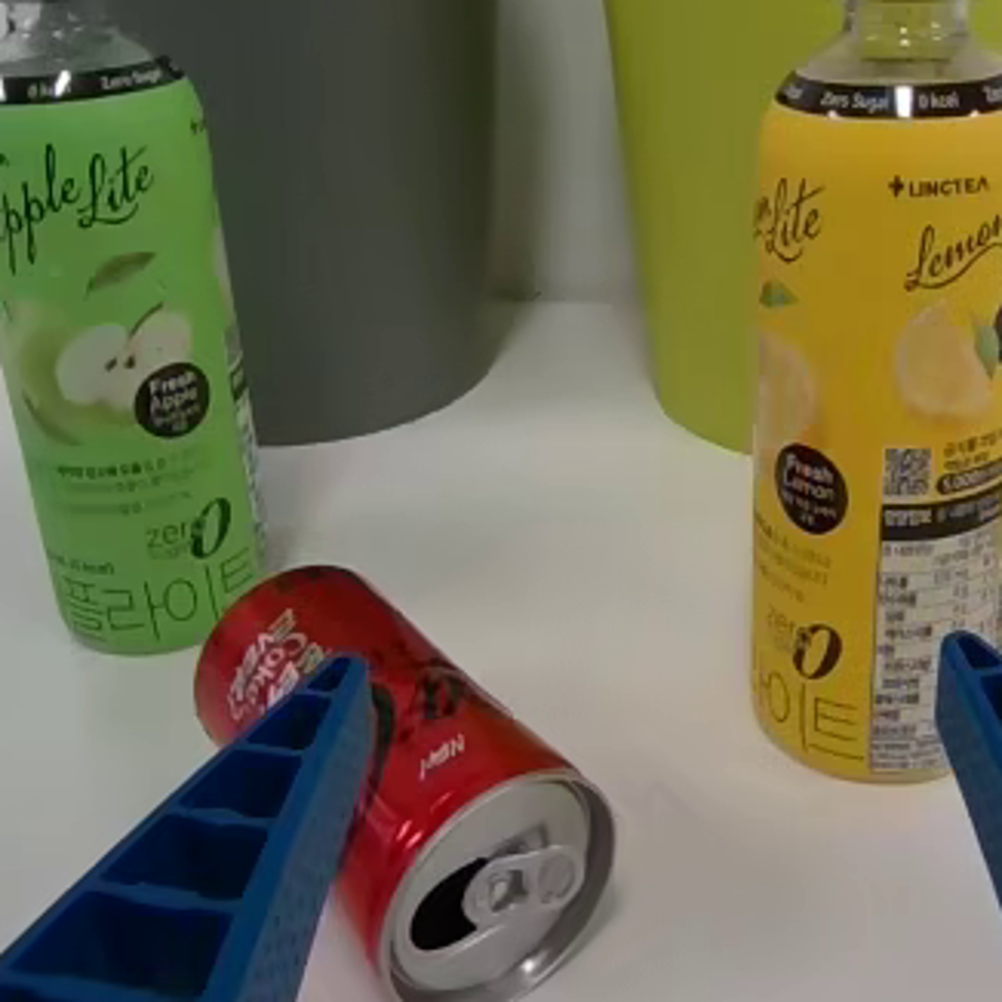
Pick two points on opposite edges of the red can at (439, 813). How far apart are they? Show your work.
True size: about 11.0 cm
Endpoints: (274, 579), (550, 970)
Apparent size = sqrt((550 - 274)^2 + (970 - 579)^2) = 479 px
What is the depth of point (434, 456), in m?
0.473
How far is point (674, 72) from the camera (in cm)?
42.2
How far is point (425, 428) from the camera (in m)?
0.495
